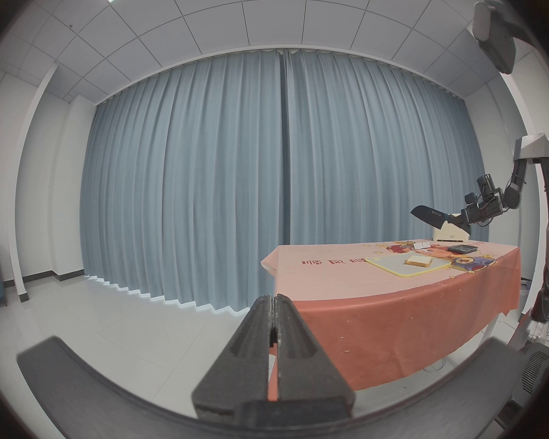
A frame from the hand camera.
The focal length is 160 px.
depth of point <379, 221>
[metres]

roughly 1.26 m

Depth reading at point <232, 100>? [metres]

roughly 1.28 m

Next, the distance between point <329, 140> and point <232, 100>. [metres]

roughly 1.01 m

